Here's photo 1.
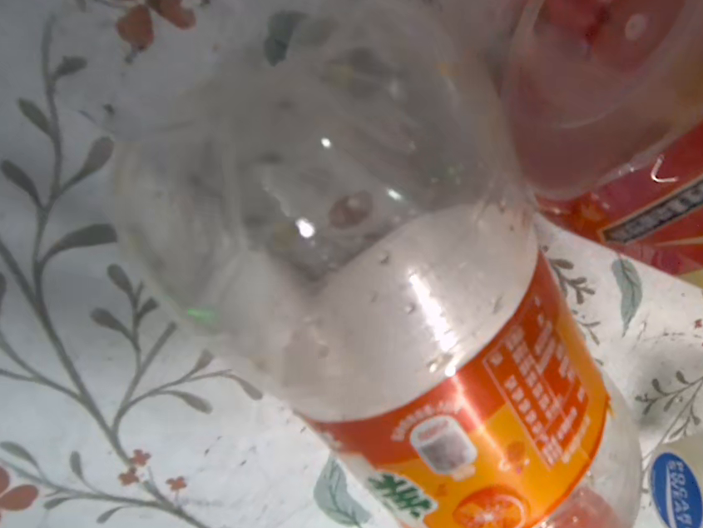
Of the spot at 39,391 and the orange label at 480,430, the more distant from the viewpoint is the spot at 39,391.
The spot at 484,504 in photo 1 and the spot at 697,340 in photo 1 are 13 cm apart.
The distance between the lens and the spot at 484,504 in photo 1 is 10 cm.
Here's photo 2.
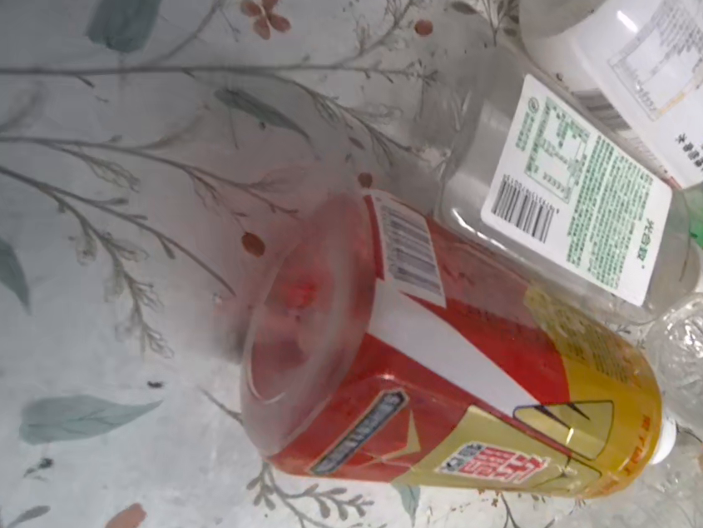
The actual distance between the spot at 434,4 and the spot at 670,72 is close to 9 cm.
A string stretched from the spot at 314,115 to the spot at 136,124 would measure 5 cm.
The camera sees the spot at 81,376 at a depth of 18 cm.
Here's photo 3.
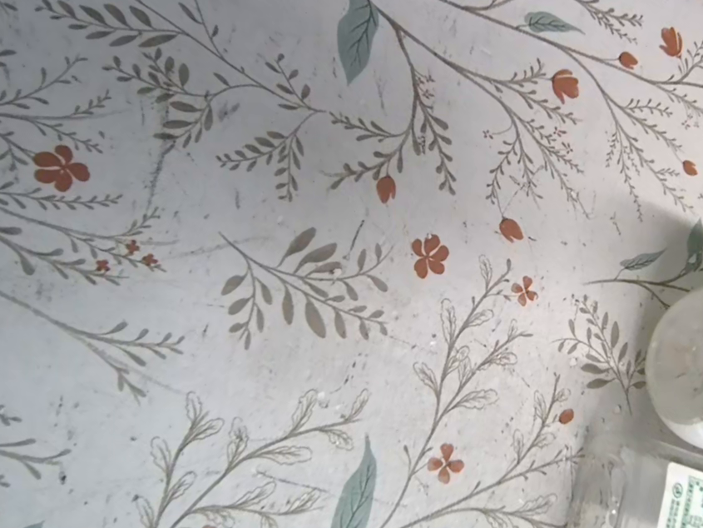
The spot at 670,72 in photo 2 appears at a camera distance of 19 cm.
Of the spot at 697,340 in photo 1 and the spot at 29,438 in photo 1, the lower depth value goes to the spot at 29,438 in photo 1.
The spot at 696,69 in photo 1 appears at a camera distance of 8 cm.
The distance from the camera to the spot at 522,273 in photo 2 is 19 cm.
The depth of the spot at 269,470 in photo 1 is 16 cm.
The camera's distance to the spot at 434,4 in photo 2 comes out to 22 cm.
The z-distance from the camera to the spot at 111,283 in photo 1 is 14 cm.
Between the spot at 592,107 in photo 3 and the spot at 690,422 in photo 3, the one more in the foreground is the spot at 690,422 in photo 3.
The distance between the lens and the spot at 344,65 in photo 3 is 24 cm.
